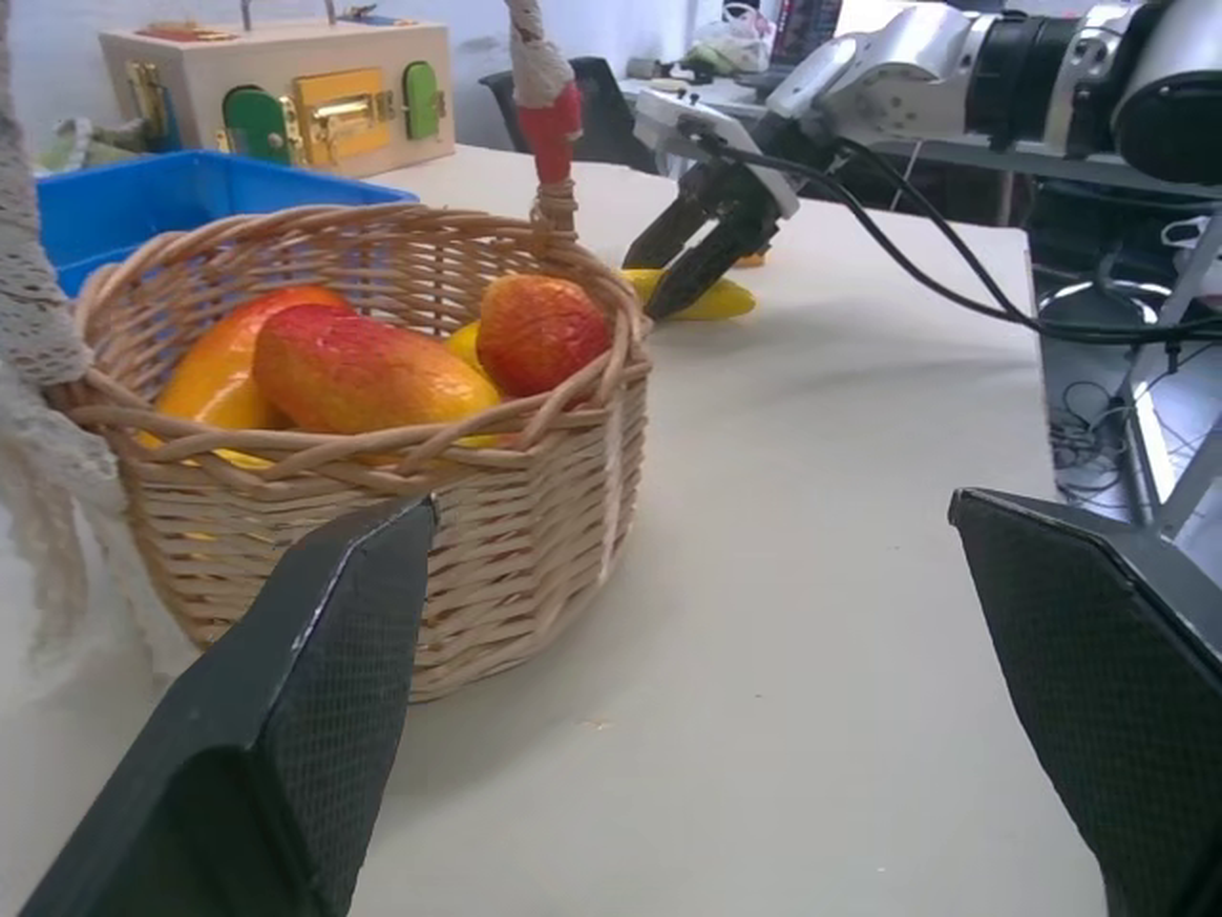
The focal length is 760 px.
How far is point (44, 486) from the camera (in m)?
0.200
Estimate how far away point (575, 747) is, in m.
0.232
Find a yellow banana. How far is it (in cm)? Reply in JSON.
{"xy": [728, 300], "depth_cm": 48.1}
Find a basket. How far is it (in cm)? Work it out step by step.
Position in the image: (537, 507)
Edges: (53, 398), (636, 484)
Apparent size = √((636 − 53)² + (484 − 398)²) = 589 px
Real size ≈ 16.6 cm
Depth = focal length × real size ÷ apparent size = 760 × 16.6 ÷ 589 = 21.4 cm
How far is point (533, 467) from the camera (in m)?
0.203
